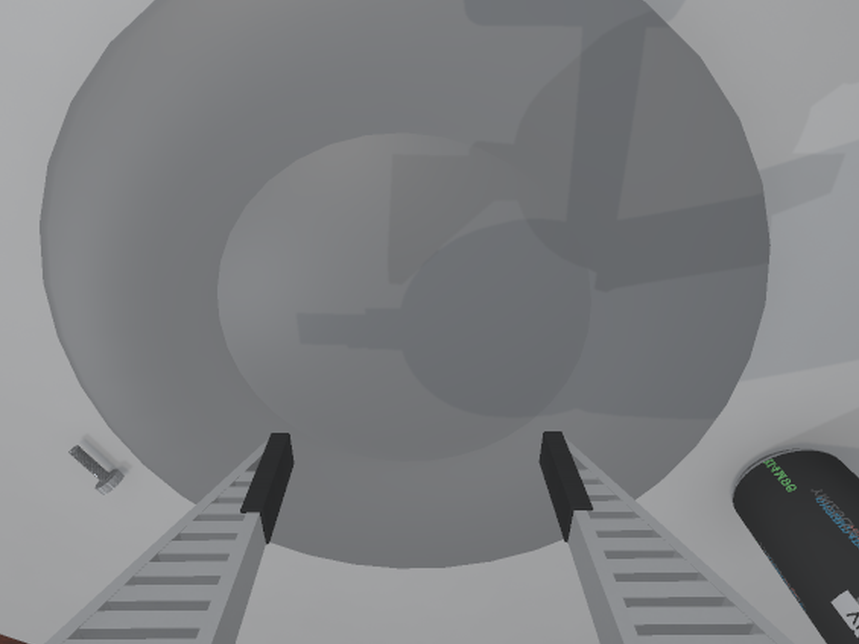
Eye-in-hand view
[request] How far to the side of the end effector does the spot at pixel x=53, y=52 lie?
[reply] 12.2 cm left.
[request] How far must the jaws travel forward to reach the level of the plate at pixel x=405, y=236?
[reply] ~6.2 cm.
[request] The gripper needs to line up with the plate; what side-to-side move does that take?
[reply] 0.4 cm left.
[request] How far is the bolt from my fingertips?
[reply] ~18.8 cm.
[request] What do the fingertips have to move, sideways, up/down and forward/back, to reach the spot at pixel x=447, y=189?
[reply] 1.2 cm right; 6.5 cm up; 6.1 cm forward.
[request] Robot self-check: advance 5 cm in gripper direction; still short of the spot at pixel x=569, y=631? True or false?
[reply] True.
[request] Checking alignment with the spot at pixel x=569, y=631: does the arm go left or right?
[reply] Right.
